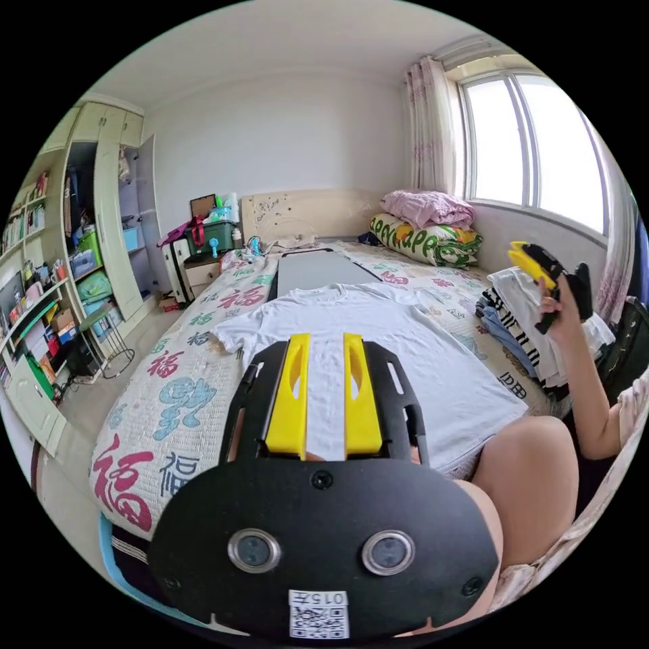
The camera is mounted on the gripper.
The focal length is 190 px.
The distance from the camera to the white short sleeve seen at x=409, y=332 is 23.7 inches.
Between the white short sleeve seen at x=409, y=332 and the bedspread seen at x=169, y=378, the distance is 32.1 inches.
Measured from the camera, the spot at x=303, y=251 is 76.1 inches away.
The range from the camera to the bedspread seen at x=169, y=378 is 19.1 inches.
